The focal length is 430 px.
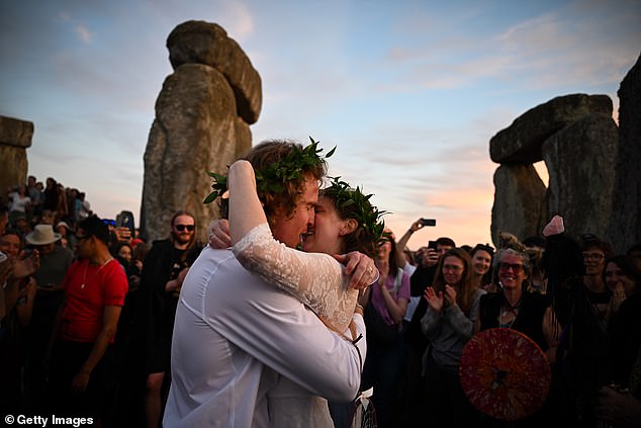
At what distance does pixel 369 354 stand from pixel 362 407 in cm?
266

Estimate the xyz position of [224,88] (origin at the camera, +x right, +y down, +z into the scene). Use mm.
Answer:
(-2526, -3315, 11352)

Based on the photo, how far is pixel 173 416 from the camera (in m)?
1.49

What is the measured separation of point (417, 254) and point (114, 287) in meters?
9.73

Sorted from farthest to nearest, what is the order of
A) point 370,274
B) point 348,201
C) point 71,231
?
1. point 71,231
2. point 348,201
3. point 370,274

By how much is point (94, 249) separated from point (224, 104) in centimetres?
790

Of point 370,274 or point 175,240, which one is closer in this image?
point 370,274

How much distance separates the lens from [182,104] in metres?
10.4

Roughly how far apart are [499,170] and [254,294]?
11.1 metres

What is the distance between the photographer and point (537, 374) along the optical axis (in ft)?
10.1

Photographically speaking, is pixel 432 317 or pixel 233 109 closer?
pixel 432 317

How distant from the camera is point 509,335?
3.26 m

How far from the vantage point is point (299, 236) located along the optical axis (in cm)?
173

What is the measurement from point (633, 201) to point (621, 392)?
3603 millimetres

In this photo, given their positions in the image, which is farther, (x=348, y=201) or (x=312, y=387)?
(x=348, y=201)

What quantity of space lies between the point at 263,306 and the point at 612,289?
11.9ft

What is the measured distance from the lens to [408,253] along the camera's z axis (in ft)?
37.1

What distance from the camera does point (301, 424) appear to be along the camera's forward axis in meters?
1.46

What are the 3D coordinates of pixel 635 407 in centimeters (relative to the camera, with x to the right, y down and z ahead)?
(171, 105, 233)

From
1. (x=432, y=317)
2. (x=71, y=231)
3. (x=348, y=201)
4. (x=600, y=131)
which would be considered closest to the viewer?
(x=348, y=201)

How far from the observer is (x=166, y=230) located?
10.1 m

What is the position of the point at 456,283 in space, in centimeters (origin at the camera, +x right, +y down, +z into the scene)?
(149, 76, 469)

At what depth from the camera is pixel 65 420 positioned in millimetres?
3812
